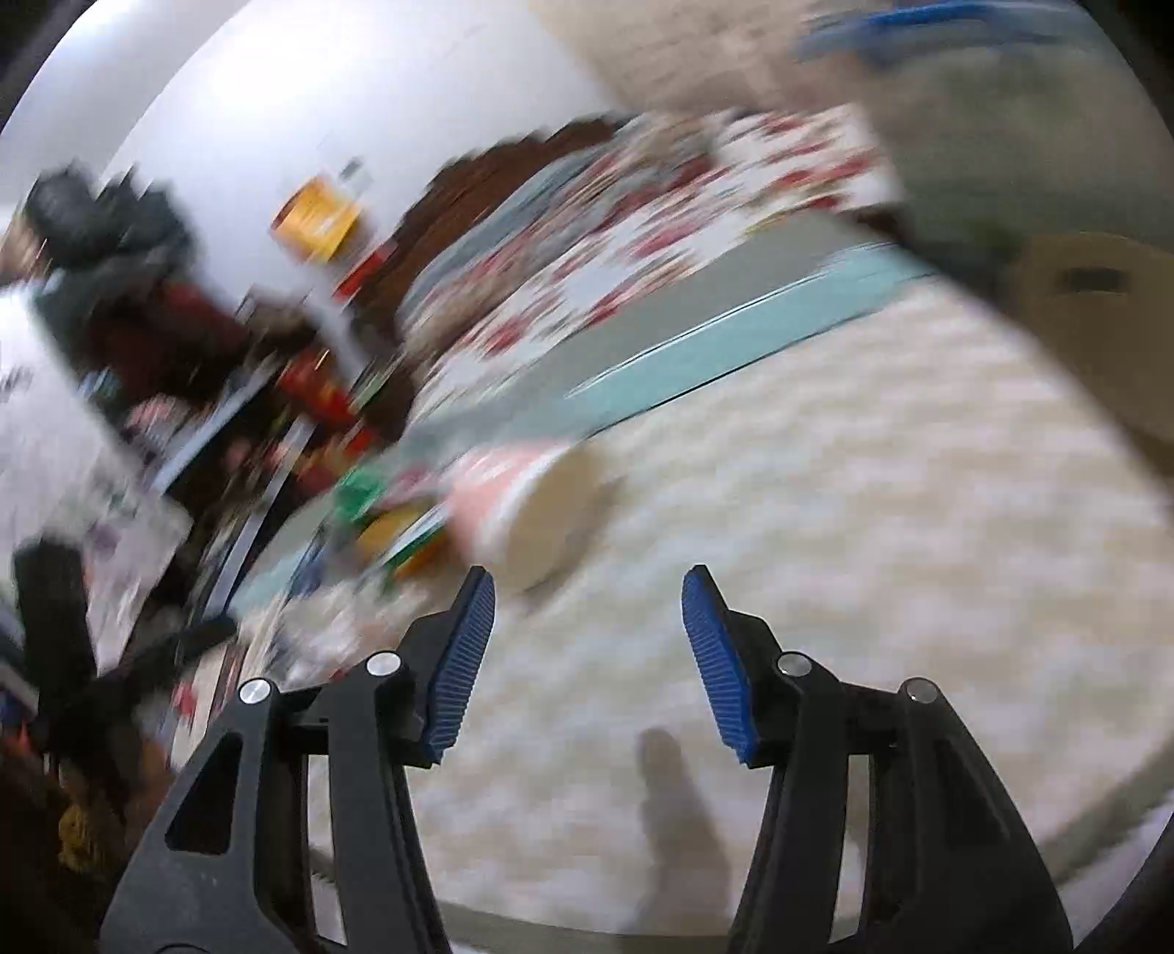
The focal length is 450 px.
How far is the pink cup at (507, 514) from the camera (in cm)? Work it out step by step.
Actual span ≈ 7.7 cm
Endpoints: (474, 564), (559, 440)
Span in pixels = √((559 − 474)² + (564 − 440)²) = 150 px
Distance from the camera = focal length × actual span / span in pixels = 450 × 7.7 / 150 = 23.1 cm
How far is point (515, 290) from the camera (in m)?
1.348
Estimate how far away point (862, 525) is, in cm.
14.8
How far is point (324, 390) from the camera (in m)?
1.945
